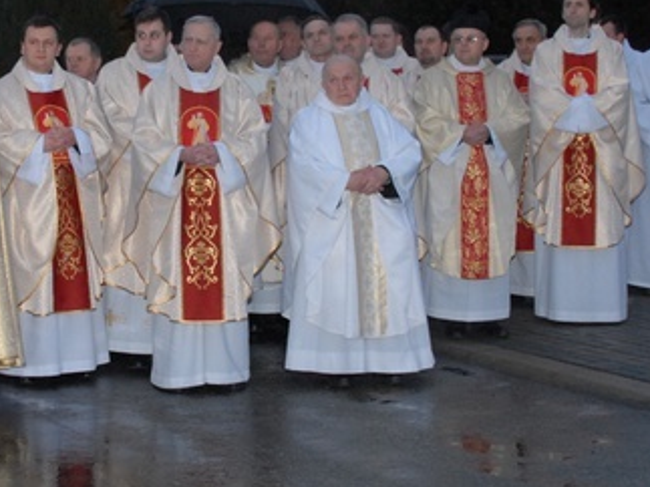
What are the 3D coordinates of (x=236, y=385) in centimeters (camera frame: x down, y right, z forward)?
(77, -48, 990)

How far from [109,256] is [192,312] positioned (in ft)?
2.70

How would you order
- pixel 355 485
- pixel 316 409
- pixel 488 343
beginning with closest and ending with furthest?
1. pixel 355 485
2. pixel 316 409
3. pixel 488 343

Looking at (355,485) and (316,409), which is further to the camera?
(316,409)

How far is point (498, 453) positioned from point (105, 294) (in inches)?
130

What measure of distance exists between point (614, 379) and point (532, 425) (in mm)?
1095

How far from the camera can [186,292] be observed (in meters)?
9.79

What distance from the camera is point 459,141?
1133 centimetres

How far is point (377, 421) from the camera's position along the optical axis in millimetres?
8914

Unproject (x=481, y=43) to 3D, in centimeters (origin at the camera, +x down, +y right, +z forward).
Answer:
(-127, 99, 1161)

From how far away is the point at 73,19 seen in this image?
16732mm

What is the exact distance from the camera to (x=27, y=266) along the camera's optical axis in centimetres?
987

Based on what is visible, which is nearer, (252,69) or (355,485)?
(355,485)

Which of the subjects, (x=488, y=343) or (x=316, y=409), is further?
(x=488, y=343)

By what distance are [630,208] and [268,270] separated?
9.39ft

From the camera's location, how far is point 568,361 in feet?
34.1

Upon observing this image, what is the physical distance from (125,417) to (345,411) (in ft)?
3.60

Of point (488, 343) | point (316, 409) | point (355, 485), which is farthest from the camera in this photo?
point (488, 343)

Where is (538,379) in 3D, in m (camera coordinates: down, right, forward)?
(0.75, 1.17, 10.10)

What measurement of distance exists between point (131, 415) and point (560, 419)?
2119mm

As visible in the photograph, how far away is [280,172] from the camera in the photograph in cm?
1089

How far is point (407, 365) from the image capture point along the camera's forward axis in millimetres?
9937

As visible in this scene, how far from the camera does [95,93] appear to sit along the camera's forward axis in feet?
33.9
